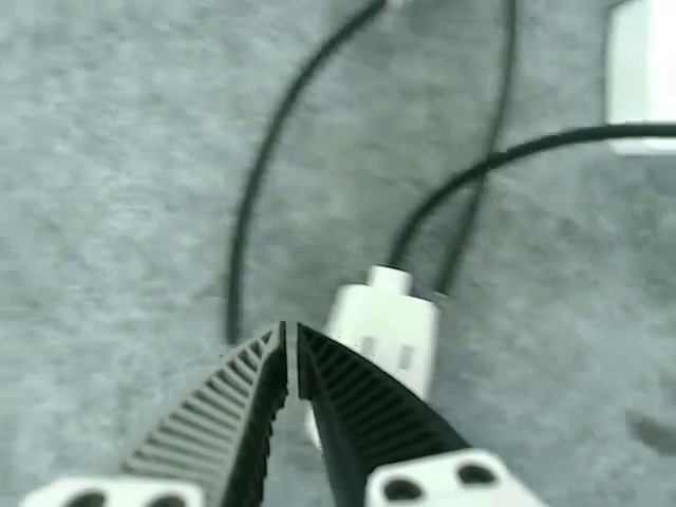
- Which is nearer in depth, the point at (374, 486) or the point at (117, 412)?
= point at (374, 486)
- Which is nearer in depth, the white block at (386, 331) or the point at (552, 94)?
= white block at (386, 331)
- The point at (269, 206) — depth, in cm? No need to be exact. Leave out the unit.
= 15
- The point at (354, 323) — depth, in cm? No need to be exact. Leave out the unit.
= 14
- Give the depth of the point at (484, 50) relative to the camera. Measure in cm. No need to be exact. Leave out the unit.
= 16
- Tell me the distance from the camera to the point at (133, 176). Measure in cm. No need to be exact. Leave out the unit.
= 15
